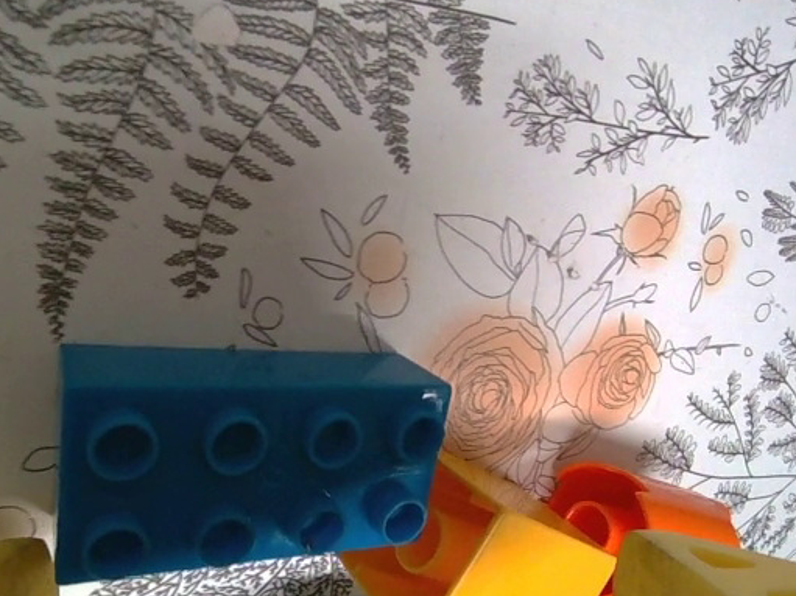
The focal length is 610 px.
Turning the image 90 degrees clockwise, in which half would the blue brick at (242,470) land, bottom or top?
top
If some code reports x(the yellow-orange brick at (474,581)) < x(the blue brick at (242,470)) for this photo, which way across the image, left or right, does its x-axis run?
left
